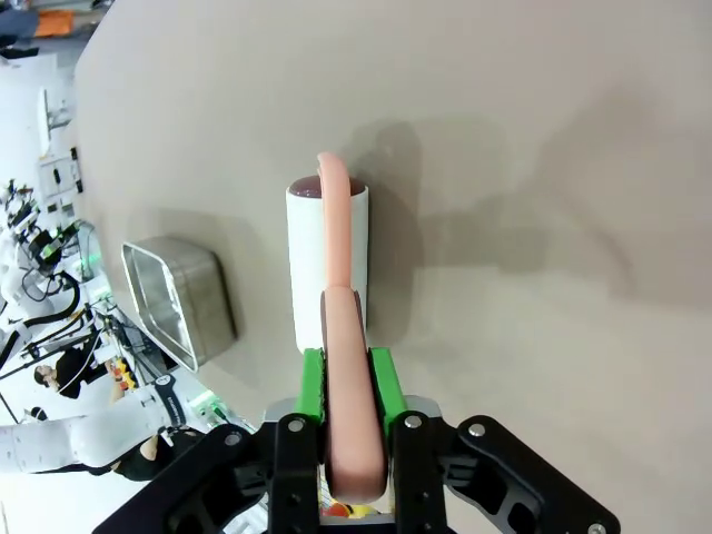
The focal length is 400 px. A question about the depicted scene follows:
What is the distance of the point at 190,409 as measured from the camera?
844 millimetres

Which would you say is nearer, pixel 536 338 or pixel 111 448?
pixel 536 338

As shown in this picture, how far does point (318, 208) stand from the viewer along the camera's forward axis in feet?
0.627

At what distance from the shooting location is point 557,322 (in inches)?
6.99

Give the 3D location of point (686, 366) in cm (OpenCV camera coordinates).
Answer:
(14.7, 4.1, 13.4)

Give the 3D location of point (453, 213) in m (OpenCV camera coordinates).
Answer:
(0.048, -0.031, 0.198)

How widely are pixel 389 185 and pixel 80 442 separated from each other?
2.730ft

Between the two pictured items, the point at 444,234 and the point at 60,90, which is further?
the point at 60,90

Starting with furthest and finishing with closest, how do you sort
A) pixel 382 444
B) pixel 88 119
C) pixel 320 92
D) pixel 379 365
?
1. pixel 88 119
2. pixel 320 92
3. pixel 379 365
4. pixel 382 444

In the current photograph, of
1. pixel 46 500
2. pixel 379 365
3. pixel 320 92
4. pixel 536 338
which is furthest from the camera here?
pixel 46 500

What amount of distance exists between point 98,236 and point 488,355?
2.988 feet

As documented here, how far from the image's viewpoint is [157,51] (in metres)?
0.361

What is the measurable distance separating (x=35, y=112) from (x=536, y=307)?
4.899m

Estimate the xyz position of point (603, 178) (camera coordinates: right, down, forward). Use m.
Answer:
(0.102, -0.039, 0.143)

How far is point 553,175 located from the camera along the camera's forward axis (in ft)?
0.517

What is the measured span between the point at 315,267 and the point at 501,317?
100 millimetres

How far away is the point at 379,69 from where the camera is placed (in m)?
0.197

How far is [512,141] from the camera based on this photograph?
16.5cm

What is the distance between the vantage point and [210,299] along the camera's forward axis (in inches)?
14.71

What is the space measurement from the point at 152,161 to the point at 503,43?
43.1cm

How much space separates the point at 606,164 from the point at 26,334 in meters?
1.199

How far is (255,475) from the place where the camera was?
98mm

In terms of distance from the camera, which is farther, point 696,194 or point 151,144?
point 151,144
